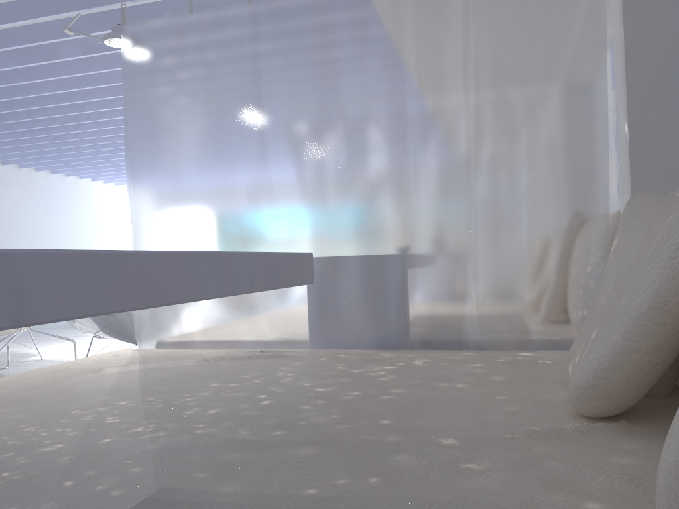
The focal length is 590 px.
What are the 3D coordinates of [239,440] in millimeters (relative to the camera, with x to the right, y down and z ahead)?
(-183, 341, 1078)

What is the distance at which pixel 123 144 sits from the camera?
325 inches

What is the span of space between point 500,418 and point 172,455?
629 millimetres

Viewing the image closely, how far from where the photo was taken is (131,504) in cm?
81

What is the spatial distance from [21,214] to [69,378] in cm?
902

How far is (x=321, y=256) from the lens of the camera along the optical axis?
92.7 inches

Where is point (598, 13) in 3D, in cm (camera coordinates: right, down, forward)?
(92, -85, 209)

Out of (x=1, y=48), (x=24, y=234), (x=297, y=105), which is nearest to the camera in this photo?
(x=297, y=105)

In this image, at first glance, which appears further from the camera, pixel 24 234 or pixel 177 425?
pixel 24 234

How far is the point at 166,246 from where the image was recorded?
8.47ft

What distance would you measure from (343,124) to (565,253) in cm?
98

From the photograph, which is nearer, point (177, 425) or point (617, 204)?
point (177, 425)

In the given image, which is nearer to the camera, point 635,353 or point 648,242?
point 635,353

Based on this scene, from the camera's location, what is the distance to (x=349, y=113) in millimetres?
2353

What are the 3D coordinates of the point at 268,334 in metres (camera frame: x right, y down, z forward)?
(-0.29, 0.33, 2.42)

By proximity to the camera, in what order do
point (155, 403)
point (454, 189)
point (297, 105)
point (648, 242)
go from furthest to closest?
1. point (297, 105)
2. point (454, 189)
3. point (155, 403)
4. point (648, 242)

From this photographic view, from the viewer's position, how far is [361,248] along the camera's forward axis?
232 cm

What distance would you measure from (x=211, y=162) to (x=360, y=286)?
33.1 inches

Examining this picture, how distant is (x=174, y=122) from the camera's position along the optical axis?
2.56m

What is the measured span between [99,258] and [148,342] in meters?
2.04

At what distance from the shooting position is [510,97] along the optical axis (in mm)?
2168

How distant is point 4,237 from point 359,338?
878 cm

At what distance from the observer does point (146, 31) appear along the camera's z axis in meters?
2.58
